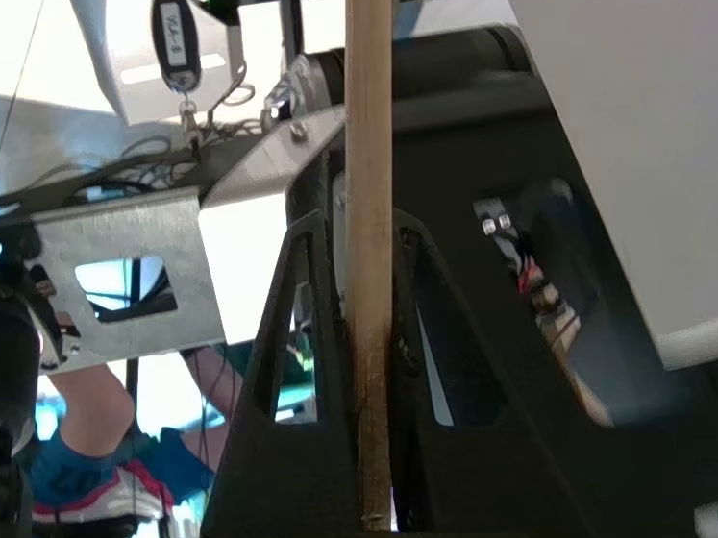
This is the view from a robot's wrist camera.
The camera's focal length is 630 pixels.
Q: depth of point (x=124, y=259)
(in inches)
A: 14.3
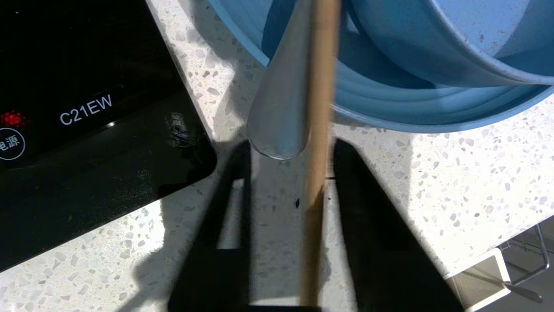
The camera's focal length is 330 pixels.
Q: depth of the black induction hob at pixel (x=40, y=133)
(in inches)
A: 4.8
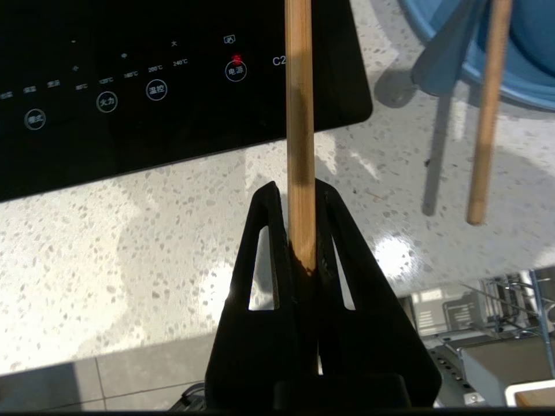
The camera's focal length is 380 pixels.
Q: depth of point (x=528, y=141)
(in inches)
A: 8.0
